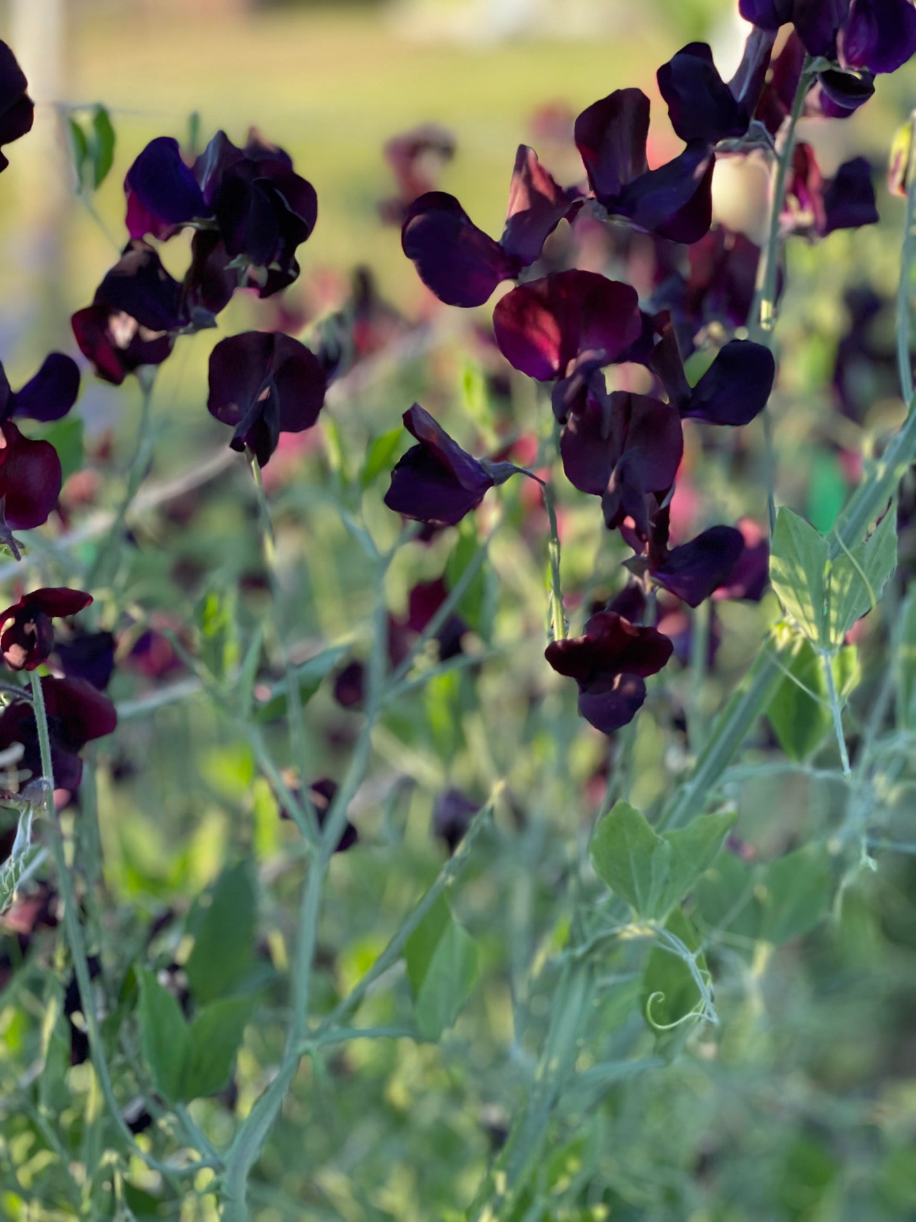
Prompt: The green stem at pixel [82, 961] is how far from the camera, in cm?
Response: Close to 59.5 cm.

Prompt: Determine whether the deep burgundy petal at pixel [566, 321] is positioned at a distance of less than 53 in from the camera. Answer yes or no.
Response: yes

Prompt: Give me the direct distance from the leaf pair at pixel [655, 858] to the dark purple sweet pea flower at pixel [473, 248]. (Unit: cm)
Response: Close to 17.8 cm.

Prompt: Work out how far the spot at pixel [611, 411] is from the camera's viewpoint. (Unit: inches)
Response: Approximately 21.7 in.

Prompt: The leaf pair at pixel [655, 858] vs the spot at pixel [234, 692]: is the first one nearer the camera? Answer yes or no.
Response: yes

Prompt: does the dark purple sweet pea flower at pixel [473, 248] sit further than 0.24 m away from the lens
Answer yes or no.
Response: yes

